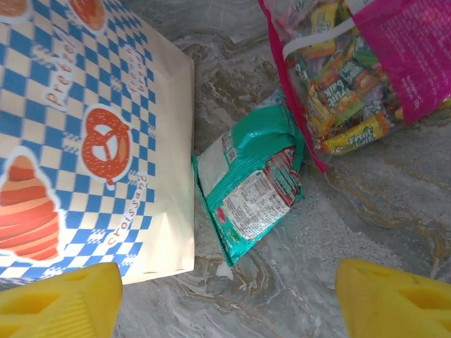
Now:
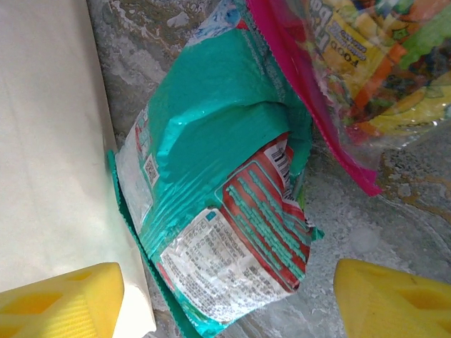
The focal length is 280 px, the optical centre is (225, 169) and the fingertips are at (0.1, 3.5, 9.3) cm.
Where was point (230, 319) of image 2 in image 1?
[253, 236]
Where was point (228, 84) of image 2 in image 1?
[274, 124]
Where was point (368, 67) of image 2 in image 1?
[325, 124]
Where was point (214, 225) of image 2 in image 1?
[259, 177]
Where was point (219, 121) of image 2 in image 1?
[267, 137]
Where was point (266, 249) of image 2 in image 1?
[281, 186]
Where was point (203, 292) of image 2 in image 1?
[244, 216]
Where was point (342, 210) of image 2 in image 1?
[314, 192]
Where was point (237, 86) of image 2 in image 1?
[277, 125]
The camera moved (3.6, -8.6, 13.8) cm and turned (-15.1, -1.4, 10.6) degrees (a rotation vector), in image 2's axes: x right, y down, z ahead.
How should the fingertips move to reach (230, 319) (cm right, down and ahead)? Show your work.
Same point in image 1: (253, 236)
Lens distortion: small
Corrected for the turn = (253, 236) rotated by (15.1, 1.4, -10.6) degrees = (264, 155)
Shift in y = 155 - 319 = -164 px
Pixels from centre = 155 - 169 = -14 px
Depth = (focal length · move down - pixels from centre · move ahead) / shift = (280 · (-8.6) - (-14) · 13.8) / (-164) = (-2408 - (-193.2)) / (-164) = -2214.8 / (-164) = 13.5 cm
Right of the camera = (x - centre x) · depth / focal length = (230 - 225) · 13.5 / 280 = 0.2 cm
Down from the camera = (y - centre y) · depth / focal length = (319 - 169) · 13.5 / 280 = 7.2 cm
Offset = (right, down, depth) - fingertips = (0.2, 7.2, 13.5) - (0.1, 3.5, 9.3) = (0.1, 3.7, 4.2) cm
Would closing now pinch that exact spot? no
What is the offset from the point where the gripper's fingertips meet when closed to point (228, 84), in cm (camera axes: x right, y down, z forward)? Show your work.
Same point in image 1: (274, 124)
Lens distortion: small
Corrected for the turn = (274, 124) rotated by (15.1, 1.4, -10.6) degrees = (268, 33)
Shift in y = 33 - 84 = -51 px
Pixels from centre = 33 - 169 = -136 px
Depth = (focal length · move down - pixels from centre · move ahead) / shift = (280 · (-8.6) - (-136) · 13.8) / (-51) = (-2408 - (-1876.8)) / (-51) = -531.2 / (-51) = 10.4 cm
Right of the camera = (x - centre x) · depth / focal length = (228 - 225) · 10.4 / 280 = 0.1 cm
Down from the camera = (y - centre y) · depth / focal length = (84 - 169) · 10.4 / 280 = -3.2 cm
Offset = (right, down, depth) - fingertips = (0.1, -3.2, 10.4) - (0.1, 3.5, 9.3) = (0.0, -6.7, 1.1) cm
Would closing now pinch that exact spot? no
